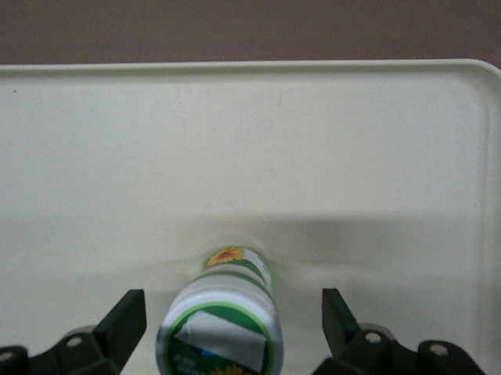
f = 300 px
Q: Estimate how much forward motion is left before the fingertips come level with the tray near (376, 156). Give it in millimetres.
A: Approx. 58 mm
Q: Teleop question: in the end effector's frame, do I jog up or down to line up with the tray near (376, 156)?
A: Up
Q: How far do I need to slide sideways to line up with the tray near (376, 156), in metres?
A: Right: 0.092 m
